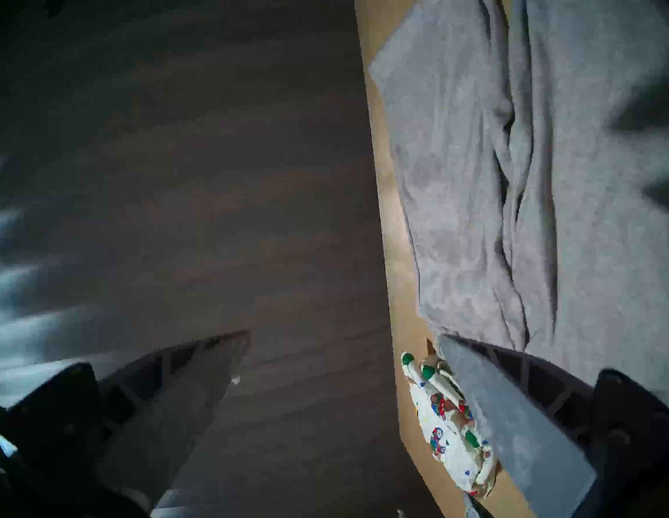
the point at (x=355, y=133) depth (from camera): 99.9 centimetres
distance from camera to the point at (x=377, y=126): 50.2 centimetres
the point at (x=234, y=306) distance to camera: 111.5 centimetres
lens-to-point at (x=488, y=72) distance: 22.0 centimetres
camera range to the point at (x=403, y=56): 33.8 centimetres
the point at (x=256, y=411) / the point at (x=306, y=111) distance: 133.9 centimetres
